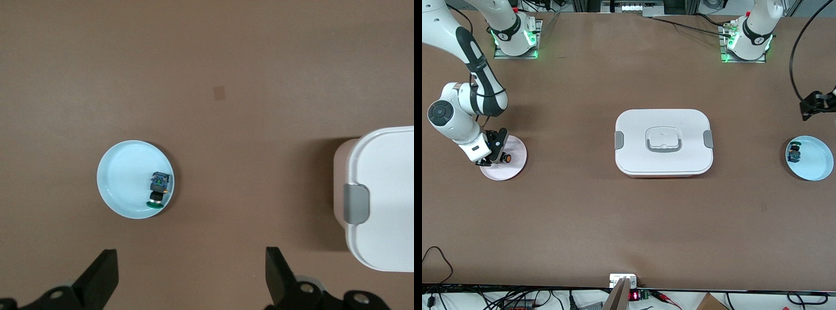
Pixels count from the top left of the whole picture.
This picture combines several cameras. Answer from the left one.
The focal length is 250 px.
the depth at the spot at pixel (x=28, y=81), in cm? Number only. 59.6
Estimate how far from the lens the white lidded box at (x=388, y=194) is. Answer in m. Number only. 0.390
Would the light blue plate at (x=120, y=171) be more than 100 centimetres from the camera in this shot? no
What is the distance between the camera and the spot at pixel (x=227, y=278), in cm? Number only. 59.4
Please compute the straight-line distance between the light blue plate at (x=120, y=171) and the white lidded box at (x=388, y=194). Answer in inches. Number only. 20.9
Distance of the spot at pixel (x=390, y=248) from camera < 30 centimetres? no
